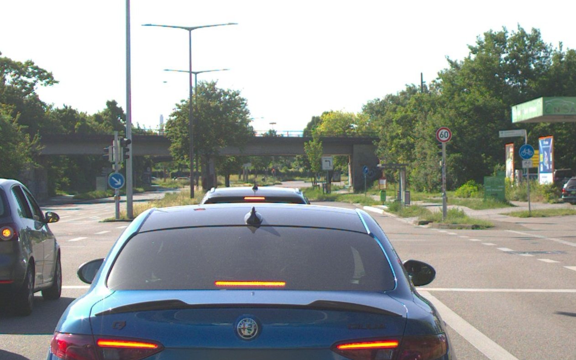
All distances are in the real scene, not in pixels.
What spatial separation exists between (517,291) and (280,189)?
5.84 meters

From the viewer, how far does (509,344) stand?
49.6 feet

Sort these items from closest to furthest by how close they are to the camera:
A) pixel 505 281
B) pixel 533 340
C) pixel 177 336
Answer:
pixel 177 336 < pixel 533 340 < pixel 505 281

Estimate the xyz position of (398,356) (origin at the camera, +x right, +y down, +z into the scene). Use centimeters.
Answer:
(44, 70, 622)

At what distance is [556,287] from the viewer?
23260 mm

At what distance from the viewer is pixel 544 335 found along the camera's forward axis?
16.1 meters

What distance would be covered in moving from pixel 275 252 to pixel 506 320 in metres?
11.4

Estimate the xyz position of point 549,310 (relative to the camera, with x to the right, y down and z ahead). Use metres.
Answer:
(3.23, 1.61, 19.26)

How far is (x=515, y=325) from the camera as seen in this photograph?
56.5ft

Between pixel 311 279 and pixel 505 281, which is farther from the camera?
pixel 505 281

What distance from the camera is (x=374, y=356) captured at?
6158mm

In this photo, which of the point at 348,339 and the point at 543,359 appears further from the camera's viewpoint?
the point at 543,359

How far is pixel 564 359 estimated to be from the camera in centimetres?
1381

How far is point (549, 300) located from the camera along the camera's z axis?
2068 centimetres

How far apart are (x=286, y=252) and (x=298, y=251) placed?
54mm

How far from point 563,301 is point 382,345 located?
48.8 ft

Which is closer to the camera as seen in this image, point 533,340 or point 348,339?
point 348,339

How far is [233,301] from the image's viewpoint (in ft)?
21.0

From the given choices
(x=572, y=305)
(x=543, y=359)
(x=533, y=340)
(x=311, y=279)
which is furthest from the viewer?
(x=572, y=305)

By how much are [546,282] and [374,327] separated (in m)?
18.5

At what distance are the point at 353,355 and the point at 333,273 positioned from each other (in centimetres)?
45

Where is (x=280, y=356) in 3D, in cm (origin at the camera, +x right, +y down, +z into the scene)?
(-3, 69, 613)

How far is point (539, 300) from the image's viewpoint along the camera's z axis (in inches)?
814
